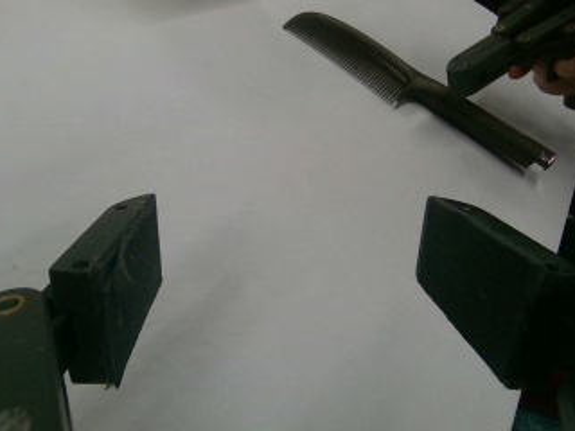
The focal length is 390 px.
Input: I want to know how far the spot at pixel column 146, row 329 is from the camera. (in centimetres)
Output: Somewhere near 13.9 cm.
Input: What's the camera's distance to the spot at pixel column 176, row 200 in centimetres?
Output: Its depth is about 17.5 cm.
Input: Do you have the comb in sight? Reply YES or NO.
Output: YES
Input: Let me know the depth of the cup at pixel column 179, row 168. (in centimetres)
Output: I don't see the cup anywhere in the frame.
